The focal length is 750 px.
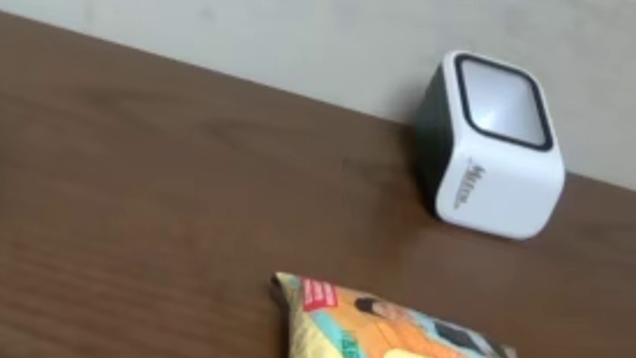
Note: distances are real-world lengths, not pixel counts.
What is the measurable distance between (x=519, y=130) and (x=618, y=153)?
207 millimetres

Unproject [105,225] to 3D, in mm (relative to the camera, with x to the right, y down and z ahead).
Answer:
(-112, 24, 389)

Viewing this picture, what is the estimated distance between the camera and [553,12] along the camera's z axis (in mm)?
616

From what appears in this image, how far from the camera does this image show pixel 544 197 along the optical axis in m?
0.523

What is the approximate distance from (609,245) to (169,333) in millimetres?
385

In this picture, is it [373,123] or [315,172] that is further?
[373,123]

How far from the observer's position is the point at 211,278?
384 mm

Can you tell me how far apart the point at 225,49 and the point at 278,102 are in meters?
0.061

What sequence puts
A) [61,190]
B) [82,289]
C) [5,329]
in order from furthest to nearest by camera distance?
[61,190] > [82,289] > [5,329]

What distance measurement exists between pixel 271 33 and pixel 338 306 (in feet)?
1.020

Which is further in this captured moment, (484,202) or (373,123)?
(373,123)

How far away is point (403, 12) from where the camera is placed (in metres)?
0.601

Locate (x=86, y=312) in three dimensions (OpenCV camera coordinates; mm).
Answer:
(-104, 60, 332)

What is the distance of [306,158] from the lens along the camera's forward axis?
534 mm

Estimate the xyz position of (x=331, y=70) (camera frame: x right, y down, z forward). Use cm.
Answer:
(1.0, -8.9, 61.9)

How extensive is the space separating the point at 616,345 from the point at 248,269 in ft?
0.789

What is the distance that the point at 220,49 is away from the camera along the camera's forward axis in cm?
59.8

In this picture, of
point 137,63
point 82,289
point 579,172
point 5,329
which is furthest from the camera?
point 579,172

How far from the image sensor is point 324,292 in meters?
0.352

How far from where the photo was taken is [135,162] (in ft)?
1.472

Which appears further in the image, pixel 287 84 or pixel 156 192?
pixel 287 84

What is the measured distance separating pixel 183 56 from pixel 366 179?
0.594ft

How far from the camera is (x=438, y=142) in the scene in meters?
0.536
